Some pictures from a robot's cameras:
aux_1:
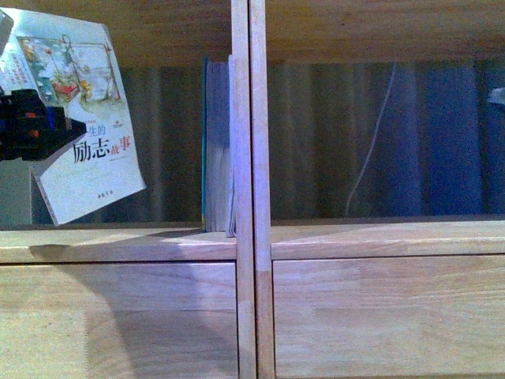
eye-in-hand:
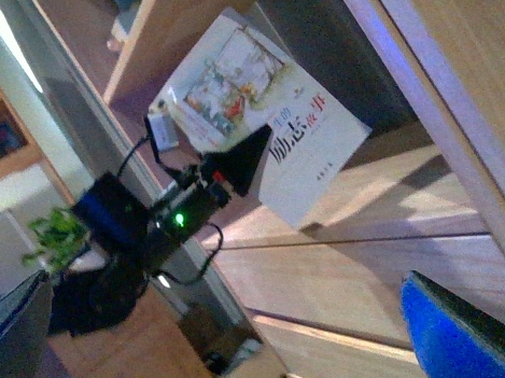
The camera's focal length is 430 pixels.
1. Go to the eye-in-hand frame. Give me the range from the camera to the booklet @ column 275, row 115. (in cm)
The booklet @ column 275, row 115 sits about 46.0 centimetres away.
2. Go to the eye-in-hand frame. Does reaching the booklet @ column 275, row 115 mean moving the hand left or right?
Going by the photo, right.
